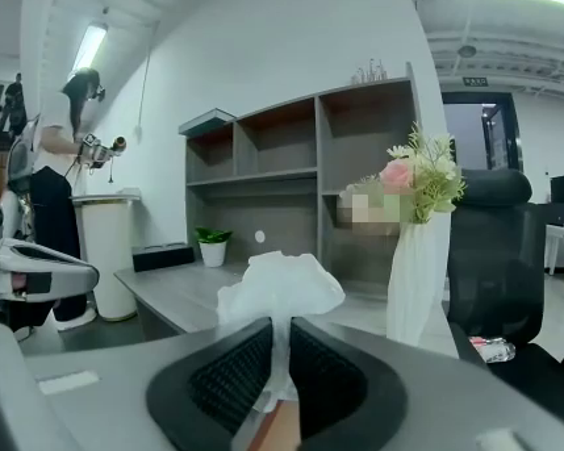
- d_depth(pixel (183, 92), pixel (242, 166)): 31.2cm.
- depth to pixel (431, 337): 28.4cm.
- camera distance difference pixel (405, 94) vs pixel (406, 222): 15.4cm.
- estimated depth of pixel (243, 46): 73.5cm.
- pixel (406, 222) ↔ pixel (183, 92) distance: 133.7cm.
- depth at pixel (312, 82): 60.0cm.
